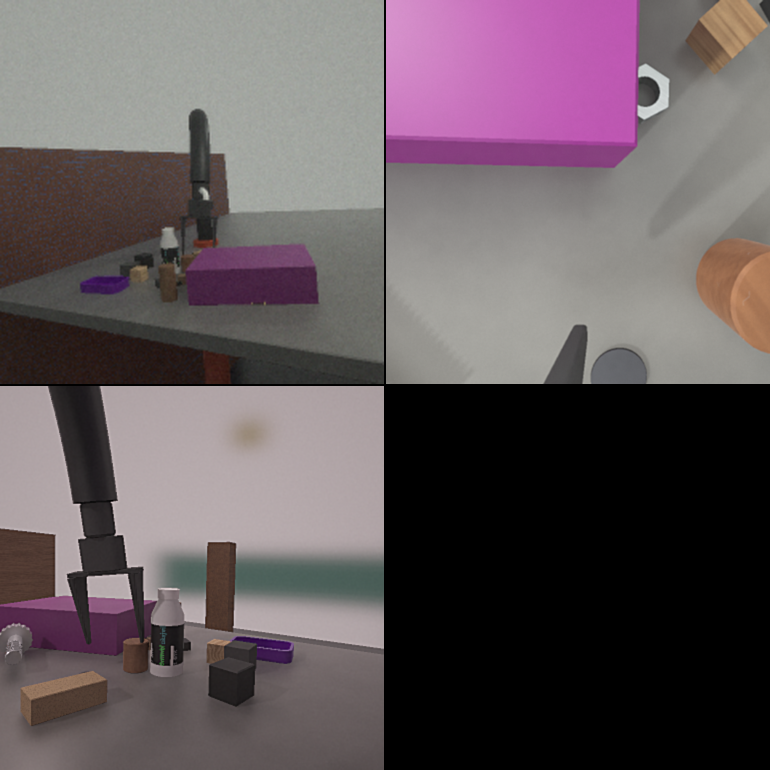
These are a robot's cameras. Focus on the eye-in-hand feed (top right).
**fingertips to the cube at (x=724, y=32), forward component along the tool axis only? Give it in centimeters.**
~3.4 centimeters

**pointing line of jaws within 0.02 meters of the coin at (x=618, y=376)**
no

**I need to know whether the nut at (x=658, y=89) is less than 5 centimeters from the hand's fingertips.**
no

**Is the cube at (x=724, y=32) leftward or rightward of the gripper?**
right

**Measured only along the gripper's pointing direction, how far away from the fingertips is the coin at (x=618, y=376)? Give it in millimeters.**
~29 millimeters

